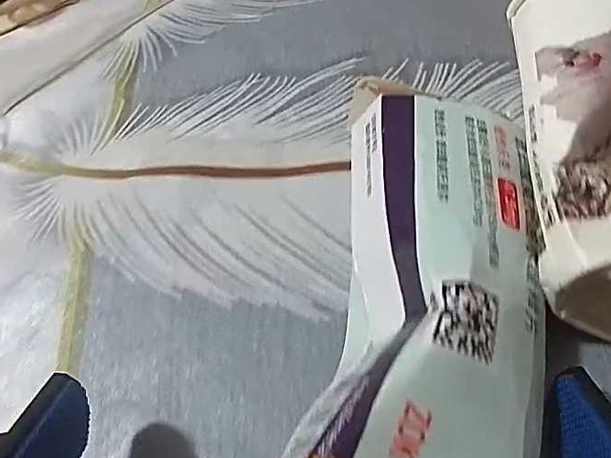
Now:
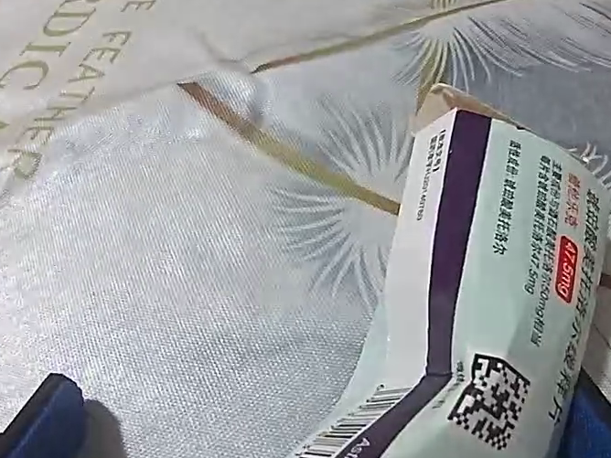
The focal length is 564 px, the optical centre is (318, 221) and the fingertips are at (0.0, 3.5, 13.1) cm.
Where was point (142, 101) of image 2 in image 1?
out of view
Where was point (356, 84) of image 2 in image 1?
[70, 95]
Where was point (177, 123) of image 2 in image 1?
out of view
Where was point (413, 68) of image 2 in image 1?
[111, 68]
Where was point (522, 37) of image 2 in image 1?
[205, 11]
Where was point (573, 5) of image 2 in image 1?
out of view
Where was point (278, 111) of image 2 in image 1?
[19, 134]
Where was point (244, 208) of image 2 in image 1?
out of view
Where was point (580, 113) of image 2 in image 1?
[256, 51]
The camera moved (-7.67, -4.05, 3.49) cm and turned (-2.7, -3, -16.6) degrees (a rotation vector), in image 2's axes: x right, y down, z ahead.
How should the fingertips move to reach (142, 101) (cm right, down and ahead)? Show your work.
Same point in image 1: out of view, so can't triangulate
Depth by eye ≈ 16.5 cm
Right of the camera ≈ -5.4 cm
Down from the camera ≈ -3.7 cm
Offset = (right, down, depth) − fingertips = (-5.4, -3.7, 16.5) − (0.0, 3.5, 13.1) = (-5.4, -7.2, 3.4) cm
Between the fingers? no
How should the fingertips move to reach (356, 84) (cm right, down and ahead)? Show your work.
Same point in image 1: (70, 95)
Lens distortion: too large to triangulate
Depth by eye ≈ 16.8 cm
Right of the camera = (x − centre x) × depth / focal length = (356 − 318) × 16.8 / 564 = 1.1 cm
Down from the camera = (y − centre y) × depth / focal length = (84 − 221) × 16.8 / 564 = -4.1 cm
Offset = (right, down, depth) − fingertips = (1.1, -4.1, 16.8) − (0.0, 3.5, 13.1) = (1.1, -7.6, 3.7) cm
Between the fingers? no
